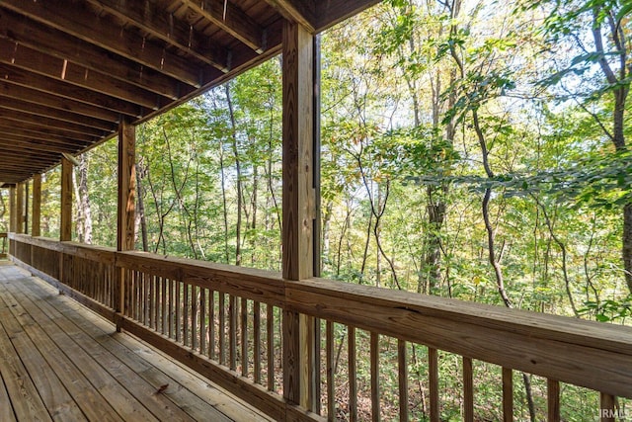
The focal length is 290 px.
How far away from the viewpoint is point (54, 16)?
1.83m

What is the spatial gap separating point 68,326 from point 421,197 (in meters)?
4.88

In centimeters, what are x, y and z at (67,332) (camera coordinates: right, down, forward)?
(-280, 137, 325)

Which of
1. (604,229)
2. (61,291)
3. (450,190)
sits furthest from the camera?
(61,291)

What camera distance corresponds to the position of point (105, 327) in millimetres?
3428

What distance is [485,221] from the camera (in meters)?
3.55

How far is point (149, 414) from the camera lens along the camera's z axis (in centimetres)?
185

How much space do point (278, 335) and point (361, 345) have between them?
5.27ft

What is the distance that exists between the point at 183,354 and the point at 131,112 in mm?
2645

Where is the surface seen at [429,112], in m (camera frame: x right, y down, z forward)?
(1.58, -1.38, 4.03)

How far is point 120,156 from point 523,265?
5.23 m

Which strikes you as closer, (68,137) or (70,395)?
(70,395)

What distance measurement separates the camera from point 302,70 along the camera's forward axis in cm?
171

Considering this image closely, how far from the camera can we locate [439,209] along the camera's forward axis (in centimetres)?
418

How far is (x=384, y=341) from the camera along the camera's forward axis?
539 cm

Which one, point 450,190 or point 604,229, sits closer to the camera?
point 604,229

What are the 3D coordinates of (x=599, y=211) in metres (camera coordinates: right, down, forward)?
(2.29, 0.01, 2.33)

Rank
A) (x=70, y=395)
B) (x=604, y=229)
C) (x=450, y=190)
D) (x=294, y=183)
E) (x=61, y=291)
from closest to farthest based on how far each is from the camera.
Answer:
(x=294, y=183)
(x=70, y=395)
(x=604, y=229)
(x=450, y=190)
(x=61, y=291)

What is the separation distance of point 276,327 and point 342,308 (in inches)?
190

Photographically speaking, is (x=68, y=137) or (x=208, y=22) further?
(x=68, y=137)

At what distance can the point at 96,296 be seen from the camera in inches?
153

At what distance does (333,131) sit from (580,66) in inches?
101

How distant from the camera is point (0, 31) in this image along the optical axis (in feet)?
6.33
